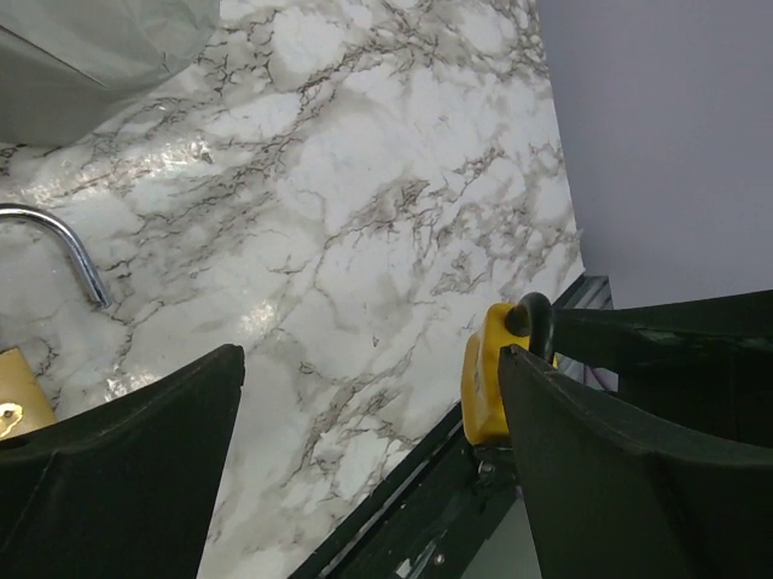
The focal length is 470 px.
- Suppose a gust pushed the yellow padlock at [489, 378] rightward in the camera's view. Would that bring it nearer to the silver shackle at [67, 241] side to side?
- no
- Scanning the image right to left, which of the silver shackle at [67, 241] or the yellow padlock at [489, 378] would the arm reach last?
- the silver shackle
